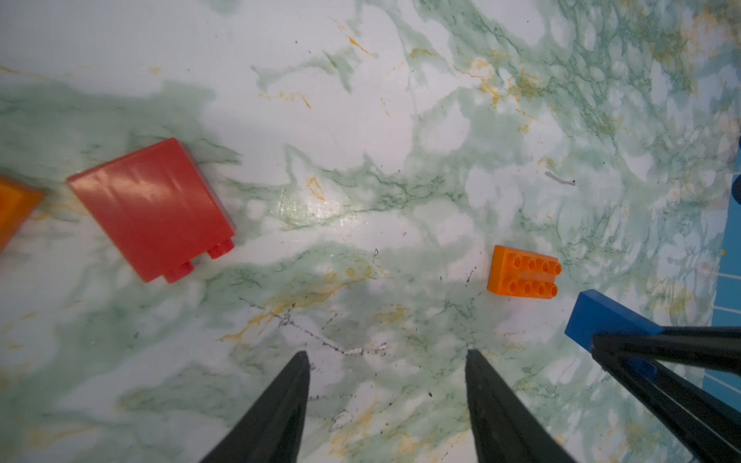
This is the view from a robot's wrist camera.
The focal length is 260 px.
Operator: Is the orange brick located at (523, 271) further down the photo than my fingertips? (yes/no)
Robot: No.
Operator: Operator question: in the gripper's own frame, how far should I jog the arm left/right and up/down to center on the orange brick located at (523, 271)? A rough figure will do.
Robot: The alignment correction needed for the orange brick located at (523, 271) in the gripper's own frame is 10 centimetres to the right and 3 centimetres down.
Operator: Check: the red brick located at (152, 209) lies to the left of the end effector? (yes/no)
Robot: yes
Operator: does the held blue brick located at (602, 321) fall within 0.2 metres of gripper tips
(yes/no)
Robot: yes
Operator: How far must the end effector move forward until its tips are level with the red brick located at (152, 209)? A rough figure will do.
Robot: 2 centimetres forward.
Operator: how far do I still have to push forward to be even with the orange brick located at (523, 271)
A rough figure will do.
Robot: Roughly 9 centimetres.
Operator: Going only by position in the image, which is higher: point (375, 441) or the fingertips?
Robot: The fingertips are higher in the image.
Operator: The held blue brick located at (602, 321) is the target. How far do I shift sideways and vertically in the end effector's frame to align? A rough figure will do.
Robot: It's 13 centimetres to the right and 4 centimetres down.
